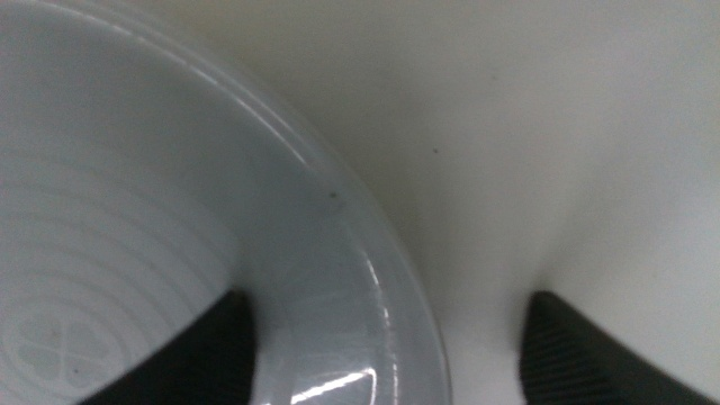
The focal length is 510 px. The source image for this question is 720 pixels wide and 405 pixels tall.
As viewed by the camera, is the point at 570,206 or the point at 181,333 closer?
the point at 181,333

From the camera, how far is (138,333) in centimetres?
12.9

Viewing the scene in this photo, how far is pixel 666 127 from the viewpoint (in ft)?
0.36

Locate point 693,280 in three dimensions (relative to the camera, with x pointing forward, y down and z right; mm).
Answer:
(126, 20, 82)

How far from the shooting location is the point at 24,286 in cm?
12.4

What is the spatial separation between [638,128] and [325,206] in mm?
70

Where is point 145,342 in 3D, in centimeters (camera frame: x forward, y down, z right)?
(13.0, 3.6, -5.5)

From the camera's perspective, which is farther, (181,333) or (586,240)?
(586,240)

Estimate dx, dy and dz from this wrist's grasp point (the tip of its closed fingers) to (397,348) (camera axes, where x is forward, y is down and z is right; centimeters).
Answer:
(1.2, 0.6, 0.3)

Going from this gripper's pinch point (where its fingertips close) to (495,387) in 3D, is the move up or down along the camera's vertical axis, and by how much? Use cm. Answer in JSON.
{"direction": "down", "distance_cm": 2.0}

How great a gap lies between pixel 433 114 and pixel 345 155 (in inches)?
0.86

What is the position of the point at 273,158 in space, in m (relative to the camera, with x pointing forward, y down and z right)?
(0.111, -0.009, -0.019)

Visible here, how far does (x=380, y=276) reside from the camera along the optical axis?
0.402 feet

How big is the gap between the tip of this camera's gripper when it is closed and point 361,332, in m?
0.01

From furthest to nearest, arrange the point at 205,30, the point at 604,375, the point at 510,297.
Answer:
the point at 510,297 → the point at 205,30 → the point at 604,375

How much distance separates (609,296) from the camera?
0.13 meters

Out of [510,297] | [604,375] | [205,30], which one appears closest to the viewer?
[604,375]

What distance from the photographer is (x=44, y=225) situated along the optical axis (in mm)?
117

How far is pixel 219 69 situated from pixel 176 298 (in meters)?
0.06

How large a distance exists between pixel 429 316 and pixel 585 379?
4.6 centimetres

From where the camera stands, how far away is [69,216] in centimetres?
11.6

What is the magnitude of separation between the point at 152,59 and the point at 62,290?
0.06m

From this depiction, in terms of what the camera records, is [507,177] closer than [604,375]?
No

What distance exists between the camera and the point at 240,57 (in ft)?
0.36

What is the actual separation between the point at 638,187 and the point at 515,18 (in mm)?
48

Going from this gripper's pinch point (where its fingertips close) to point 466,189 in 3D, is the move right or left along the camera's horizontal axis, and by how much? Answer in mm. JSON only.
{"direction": "right", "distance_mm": 18}

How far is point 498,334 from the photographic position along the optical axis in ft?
0.44
